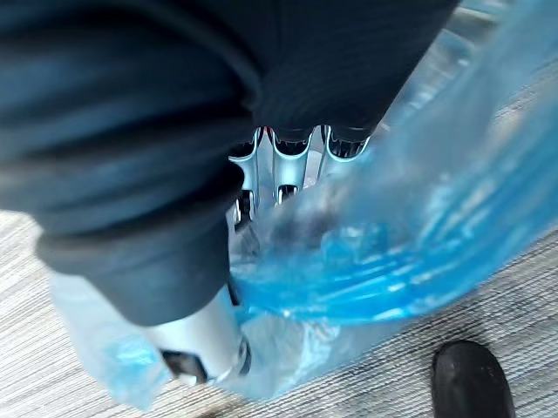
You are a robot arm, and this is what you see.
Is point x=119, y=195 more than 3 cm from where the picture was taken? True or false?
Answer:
true
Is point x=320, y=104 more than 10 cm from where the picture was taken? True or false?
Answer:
false
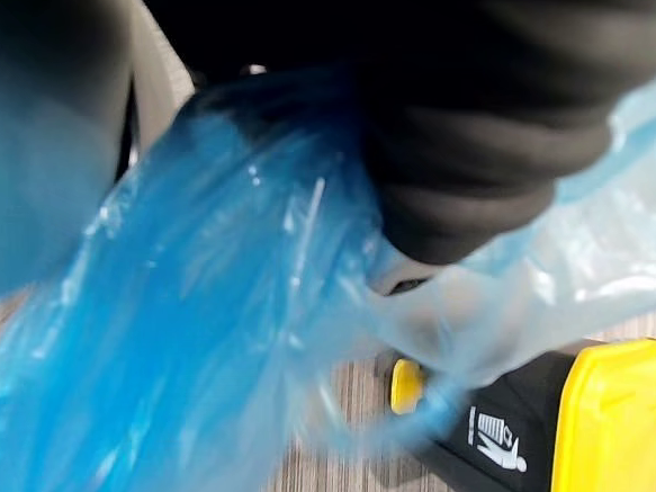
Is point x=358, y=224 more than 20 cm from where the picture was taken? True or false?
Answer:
false
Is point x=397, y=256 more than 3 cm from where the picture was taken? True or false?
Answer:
true
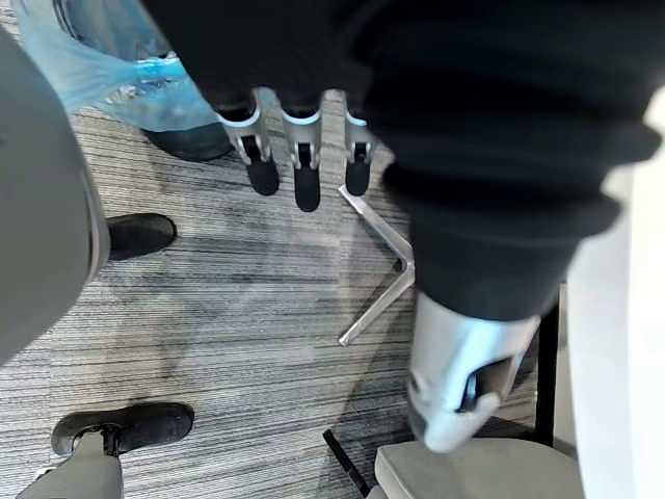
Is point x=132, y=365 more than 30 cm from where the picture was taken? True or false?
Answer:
true
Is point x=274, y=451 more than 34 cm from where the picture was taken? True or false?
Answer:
true
